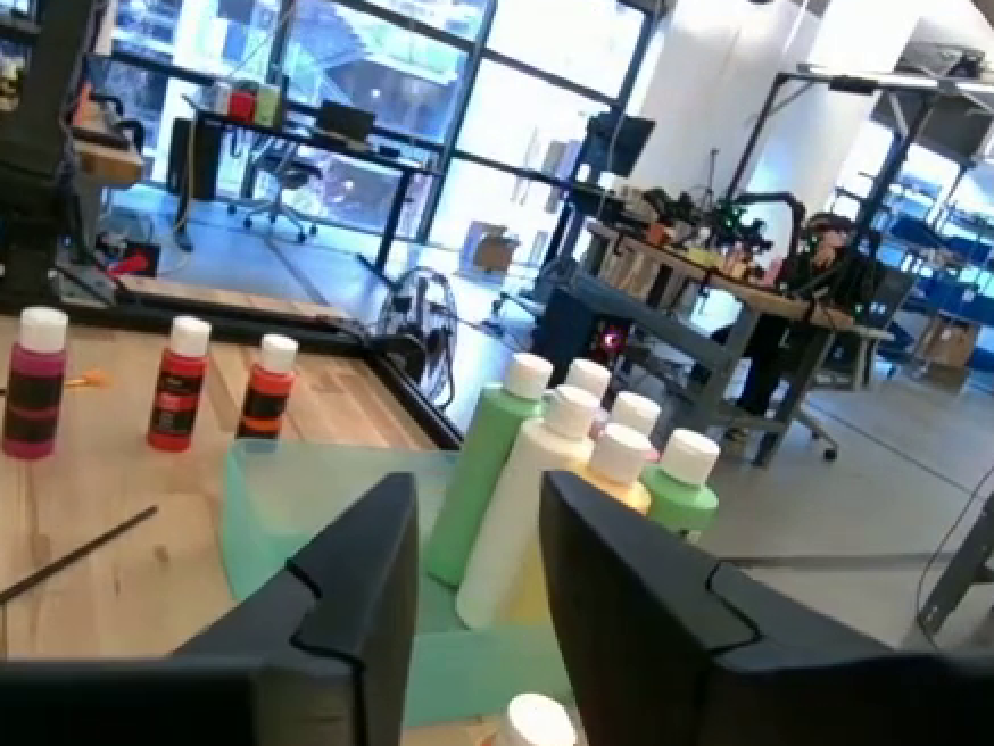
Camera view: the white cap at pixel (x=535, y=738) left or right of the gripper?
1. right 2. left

1.

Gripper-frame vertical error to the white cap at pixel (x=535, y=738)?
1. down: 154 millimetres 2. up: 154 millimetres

1.

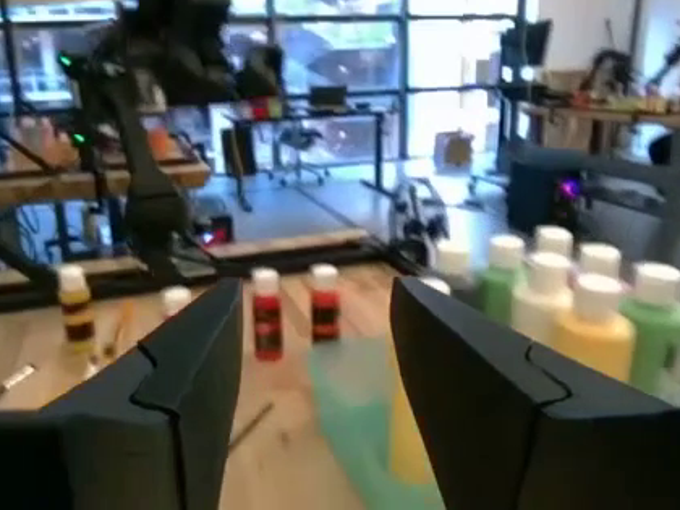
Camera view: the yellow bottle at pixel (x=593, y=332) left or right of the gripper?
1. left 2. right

2.

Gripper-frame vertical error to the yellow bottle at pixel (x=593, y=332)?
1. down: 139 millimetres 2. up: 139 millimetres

1.

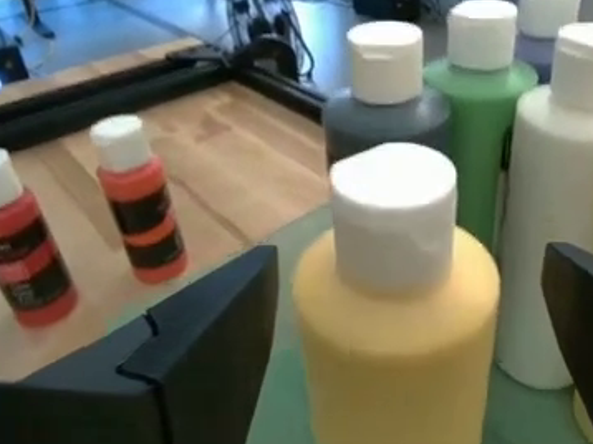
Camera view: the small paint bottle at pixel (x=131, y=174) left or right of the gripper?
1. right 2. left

2.

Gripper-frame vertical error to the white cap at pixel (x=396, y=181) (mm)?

up: 16 millimetres

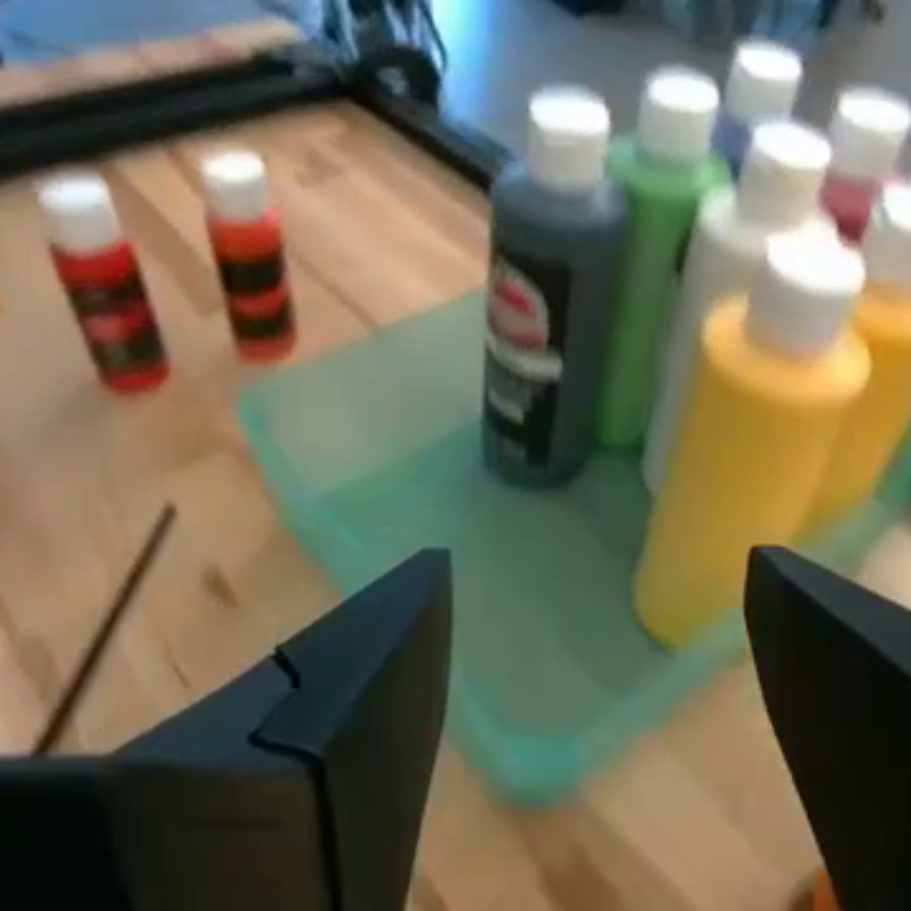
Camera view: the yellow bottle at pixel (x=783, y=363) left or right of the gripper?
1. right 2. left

1.

